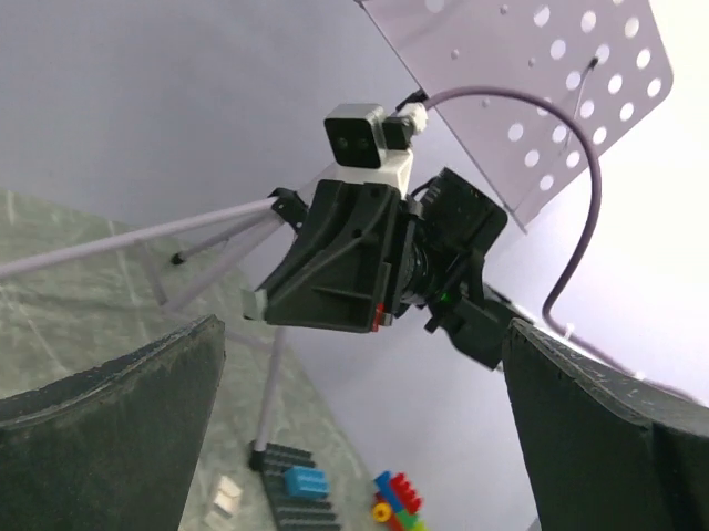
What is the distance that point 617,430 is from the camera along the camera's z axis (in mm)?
74

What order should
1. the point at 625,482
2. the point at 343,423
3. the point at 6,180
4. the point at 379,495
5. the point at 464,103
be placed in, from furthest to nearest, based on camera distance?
1. the point at 343,423
2. the point at 379,495
3. the point at 6,180
4. the point at 464,103
5. the point at 625,482

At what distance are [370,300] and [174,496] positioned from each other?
210mm

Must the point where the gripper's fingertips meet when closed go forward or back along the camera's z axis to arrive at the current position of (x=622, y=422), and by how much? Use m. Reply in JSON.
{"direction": "back", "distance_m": 0.077}

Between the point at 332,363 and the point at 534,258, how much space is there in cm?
44.3

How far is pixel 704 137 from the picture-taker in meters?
0.833

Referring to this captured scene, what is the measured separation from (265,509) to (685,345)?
0.755 metres

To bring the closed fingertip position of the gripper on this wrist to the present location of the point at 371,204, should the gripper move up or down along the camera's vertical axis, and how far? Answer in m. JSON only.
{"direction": "up", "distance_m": 0.059}

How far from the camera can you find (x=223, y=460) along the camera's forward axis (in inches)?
22.54

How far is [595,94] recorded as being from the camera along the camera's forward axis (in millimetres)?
557

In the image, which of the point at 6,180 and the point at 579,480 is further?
the point at 6,180

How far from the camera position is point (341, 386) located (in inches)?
37.44

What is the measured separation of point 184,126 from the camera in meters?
0.666

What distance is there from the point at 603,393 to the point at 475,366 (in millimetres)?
833

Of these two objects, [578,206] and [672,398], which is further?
[578,206]

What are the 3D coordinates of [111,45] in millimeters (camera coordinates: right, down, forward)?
(-255, -231, 515)

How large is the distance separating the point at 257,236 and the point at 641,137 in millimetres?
723

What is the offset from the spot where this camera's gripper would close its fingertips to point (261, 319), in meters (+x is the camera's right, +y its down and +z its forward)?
(-0.052, 0.011, 0.114)

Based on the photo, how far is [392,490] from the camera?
79.1cm

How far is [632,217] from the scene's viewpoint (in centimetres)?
84.3

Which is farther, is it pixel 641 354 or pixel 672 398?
pixel 641 354

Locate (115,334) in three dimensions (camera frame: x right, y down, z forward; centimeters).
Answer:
(-27.6, 8.0, 56.7)

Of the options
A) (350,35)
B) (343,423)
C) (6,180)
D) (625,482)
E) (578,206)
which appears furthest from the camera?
(343,423)

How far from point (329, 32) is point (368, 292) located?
0.493m

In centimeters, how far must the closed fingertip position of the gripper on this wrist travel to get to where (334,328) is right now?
15.5

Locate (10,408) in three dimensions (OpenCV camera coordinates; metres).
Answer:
(-0.055, 0.023, 0.080)

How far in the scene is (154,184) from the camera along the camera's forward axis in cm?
72.7
